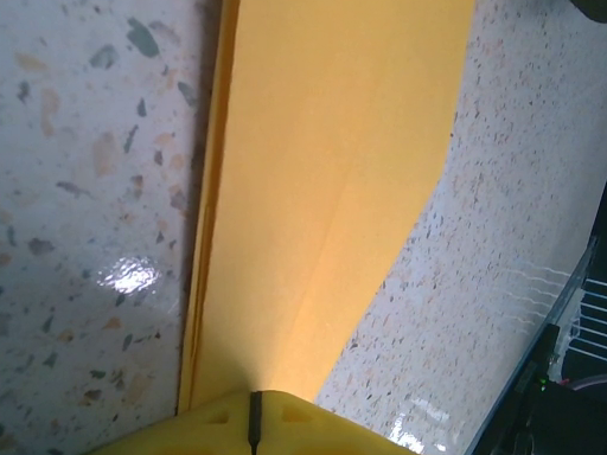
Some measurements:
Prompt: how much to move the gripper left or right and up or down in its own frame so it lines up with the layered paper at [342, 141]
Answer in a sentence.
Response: To center the layered paper at [342, 141] on the tool axis, the gripper moves 1.7 centimeters to the right and 4.9 centimeters up.

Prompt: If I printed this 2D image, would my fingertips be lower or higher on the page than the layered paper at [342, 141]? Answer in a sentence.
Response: In the 2D image, the fingertips appear lower than the layered paper at [342, 141].

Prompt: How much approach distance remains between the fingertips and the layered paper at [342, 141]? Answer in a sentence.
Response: The approach depth from the fingertips to the layered paper at [342, 141] is about 2.6 centimeters.

